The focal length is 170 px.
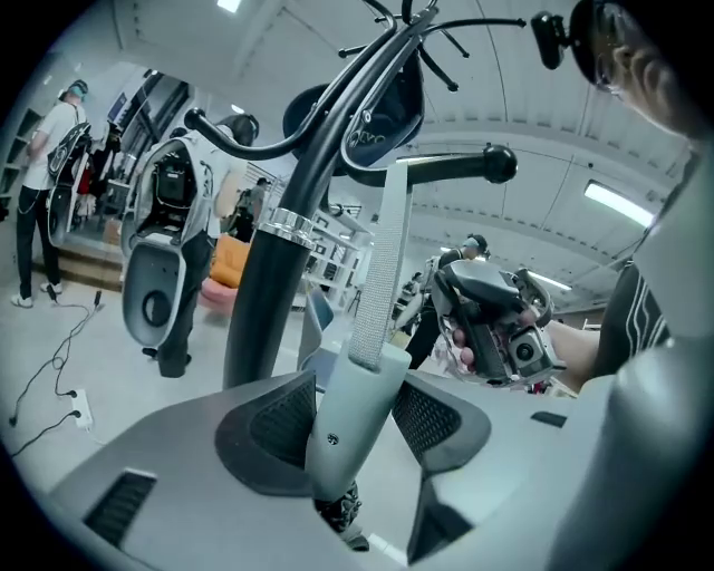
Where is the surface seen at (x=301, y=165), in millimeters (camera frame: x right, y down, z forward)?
(-43, -98, 115)

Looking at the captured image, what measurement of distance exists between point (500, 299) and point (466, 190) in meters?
2.931

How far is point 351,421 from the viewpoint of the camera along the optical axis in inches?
3.15

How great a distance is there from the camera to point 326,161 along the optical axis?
11.6cm

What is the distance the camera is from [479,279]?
11.8 cm

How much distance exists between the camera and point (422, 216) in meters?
3.329

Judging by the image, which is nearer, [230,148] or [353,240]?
[230,148]

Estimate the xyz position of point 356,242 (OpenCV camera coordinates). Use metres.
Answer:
(0.013, -0.920, 3.415)

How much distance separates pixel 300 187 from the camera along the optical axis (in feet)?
0.378

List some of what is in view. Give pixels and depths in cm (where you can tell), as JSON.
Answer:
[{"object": "black peg", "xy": [457, 167], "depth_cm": 7.1}, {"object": "patterned canopy", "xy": [334, 512]}]

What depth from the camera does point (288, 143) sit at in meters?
0.113

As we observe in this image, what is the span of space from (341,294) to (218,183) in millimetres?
3124

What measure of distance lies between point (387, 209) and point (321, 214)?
9.020ft

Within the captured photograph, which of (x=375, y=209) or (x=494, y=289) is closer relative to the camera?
(x=494, y=289)

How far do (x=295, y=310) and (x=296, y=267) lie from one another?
2.817 meters

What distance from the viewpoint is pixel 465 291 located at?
0.394 ft

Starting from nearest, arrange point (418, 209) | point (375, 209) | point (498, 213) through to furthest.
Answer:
1. point (498, 213)
2. point (418, 209)
3. point (375, 209)

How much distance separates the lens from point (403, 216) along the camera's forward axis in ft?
0.250
